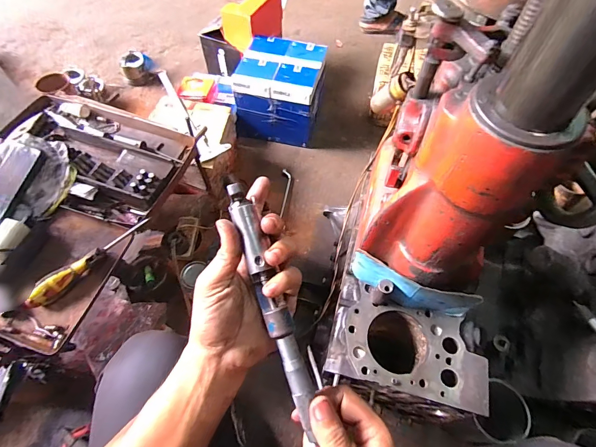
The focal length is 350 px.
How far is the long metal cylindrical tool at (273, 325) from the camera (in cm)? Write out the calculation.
Opposite edges: (229, 176), (314, 446)
Physical size across the line of sight ≈ 23.1 cm
Size in the image = sqrt((314 - 229)^2 + (446 - 176)^2) = 283 px
Depth = focal length * physical size / size in the image = 350 * 23.1 / 283 = 28.6 cm
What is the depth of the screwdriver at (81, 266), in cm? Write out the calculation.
Opposite edges: (28, 309), (145, 218)
Physical size across the line of sight ≈ 22.7 cm
Size in the image = sqrt((145 - 28)^2 + (309 - 218)^2) = 148 px
Depth = focal length * physical size / size in the image = 350 * 22.7 / 148 = 53.7 cm
